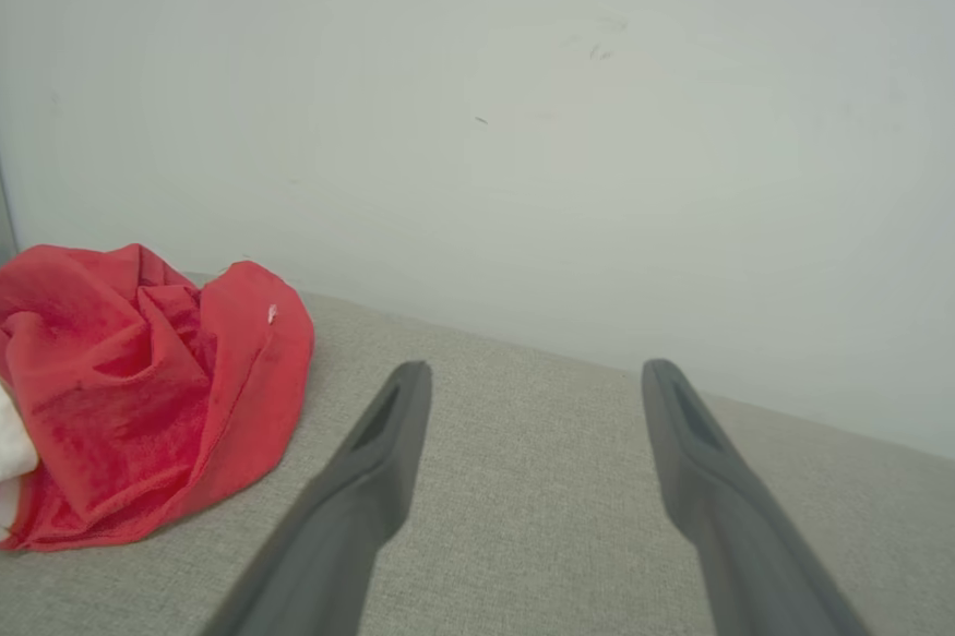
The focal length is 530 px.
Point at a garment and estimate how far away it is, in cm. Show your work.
Position in the image: (152, 366)
Edge pixels: (18, 409), (314, 339)
Size in pixels = √((314 − 18)² + (409 − 339)²) = 304 px
Actual size ≈ 15.6 cm
Depth = focal length × actual size / size in pixels = 530 × 15.6 / 304 = 27.2 cm
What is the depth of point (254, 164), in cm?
62.6
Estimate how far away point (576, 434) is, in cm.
38.3
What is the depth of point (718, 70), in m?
0.542
